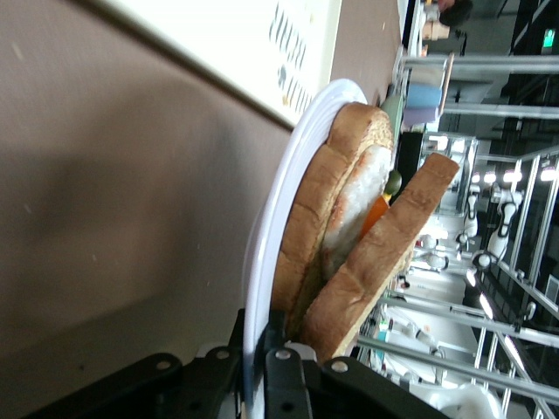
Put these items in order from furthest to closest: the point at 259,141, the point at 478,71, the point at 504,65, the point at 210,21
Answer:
1. the point at 478,71
2. the point at 504,65
3. the point at 259,141
4. the point at 210,21

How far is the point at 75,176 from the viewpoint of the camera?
0.429 ft

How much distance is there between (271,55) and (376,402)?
0.826 ft

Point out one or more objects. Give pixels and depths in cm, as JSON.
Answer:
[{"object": "fried egg", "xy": [354, 210], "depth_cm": 18.0}, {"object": "top slice", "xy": [384, 263], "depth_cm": 15.4}]

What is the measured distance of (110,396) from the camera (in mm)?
95

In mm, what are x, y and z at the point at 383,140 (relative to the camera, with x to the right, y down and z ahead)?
(61, -44, 204)

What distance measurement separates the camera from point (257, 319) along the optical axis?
0.421 ft

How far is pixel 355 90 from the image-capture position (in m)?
0.20

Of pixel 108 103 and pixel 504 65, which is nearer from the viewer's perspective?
pixel 108 103

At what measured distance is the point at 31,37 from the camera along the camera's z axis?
0.11 meters

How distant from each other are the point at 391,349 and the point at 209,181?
4.811 feet

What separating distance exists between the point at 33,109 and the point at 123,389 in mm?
95

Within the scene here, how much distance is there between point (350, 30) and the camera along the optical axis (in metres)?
0.51

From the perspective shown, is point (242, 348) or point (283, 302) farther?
point (283, 302)

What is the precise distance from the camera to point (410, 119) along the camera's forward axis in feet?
3.95

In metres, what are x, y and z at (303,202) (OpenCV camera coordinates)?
(0.010, -0.006, 0.167)

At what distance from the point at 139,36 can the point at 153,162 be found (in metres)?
0.06

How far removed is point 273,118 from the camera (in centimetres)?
29.8
